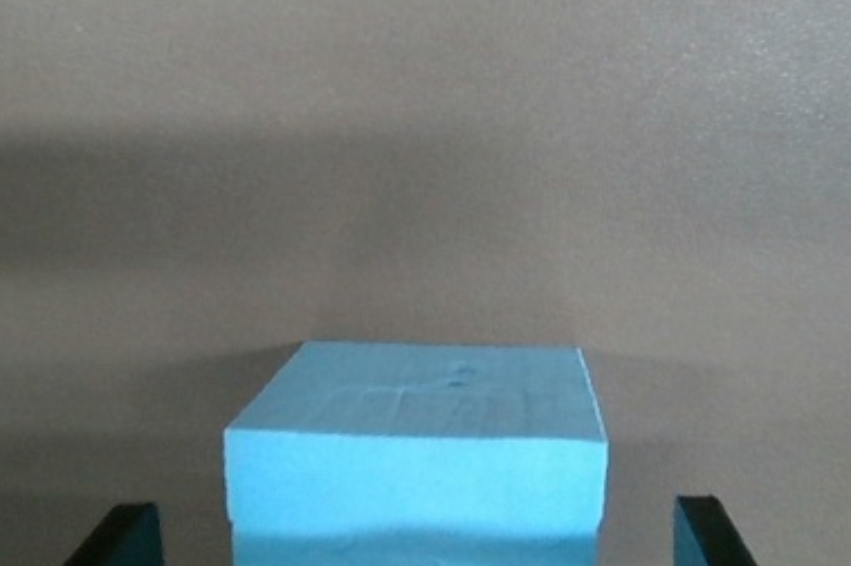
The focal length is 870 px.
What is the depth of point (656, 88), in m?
0.185
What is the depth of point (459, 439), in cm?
13.7
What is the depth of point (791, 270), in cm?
18.8
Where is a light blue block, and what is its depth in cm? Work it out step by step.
Location: (418, 486)
Edges: (234, 539), (593, 539)
Size in pixels = 593 - 234 = 359 px
Physical size ≈ 5.8 cm
Distance = focal length · physical size / size in pixels = 870 · 5.8 / 359 = 14.1 cm
